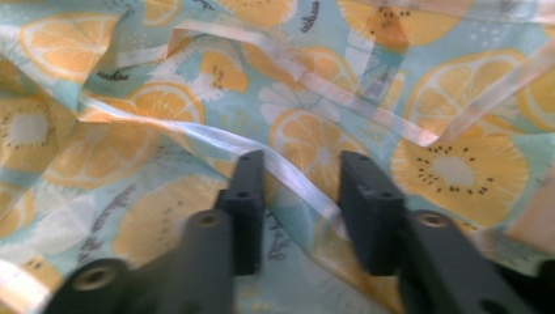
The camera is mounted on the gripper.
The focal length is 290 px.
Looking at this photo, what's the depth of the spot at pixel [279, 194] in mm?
Approximately 104mm
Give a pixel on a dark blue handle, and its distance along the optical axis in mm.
Not in this picture
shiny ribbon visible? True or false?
True
